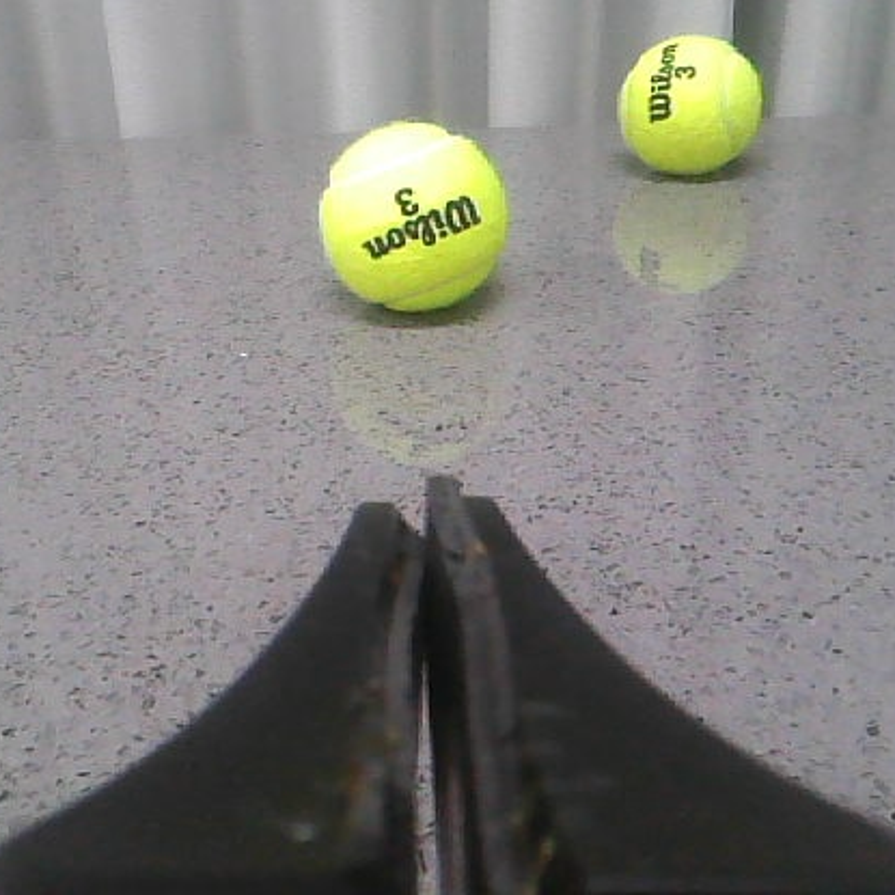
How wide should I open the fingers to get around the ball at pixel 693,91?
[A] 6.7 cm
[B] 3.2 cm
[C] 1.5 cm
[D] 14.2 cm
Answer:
[A]
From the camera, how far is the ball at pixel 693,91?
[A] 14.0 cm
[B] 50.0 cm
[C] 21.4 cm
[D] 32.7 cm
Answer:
[B]
